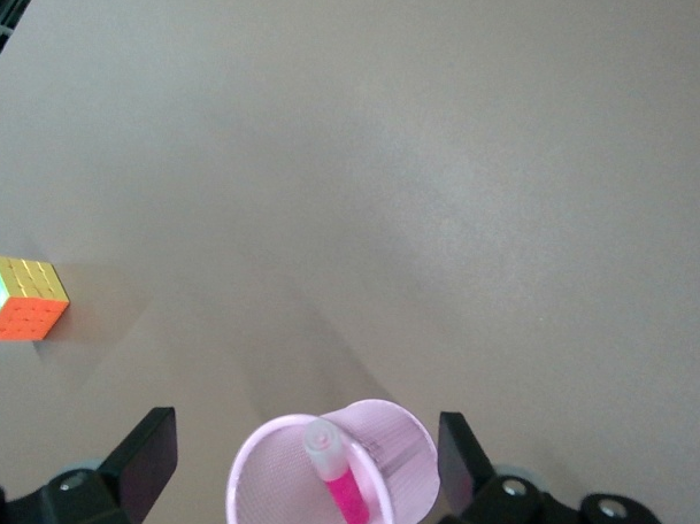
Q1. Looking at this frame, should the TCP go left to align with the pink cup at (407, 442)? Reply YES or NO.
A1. NO.

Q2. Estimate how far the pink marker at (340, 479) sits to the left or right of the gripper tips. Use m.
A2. 0.013 meters right.

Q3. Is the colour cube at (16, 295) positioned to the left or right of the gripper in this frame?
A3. Left.

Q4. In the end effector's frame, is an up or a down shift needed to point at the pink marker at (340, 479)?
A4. Down.

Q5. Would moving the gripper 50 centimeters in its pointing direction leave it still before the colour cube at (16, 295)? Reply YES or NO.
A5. NO.

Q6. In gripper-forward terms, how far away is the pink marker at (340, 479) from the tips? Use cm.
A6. 5.1 centimeters.

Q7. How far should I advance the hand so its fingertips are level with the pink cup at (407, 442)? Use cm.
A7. 8.1 centimeters.

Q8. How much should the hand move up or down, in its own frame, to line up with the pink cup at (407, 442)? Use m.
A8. 0.042 meters down.

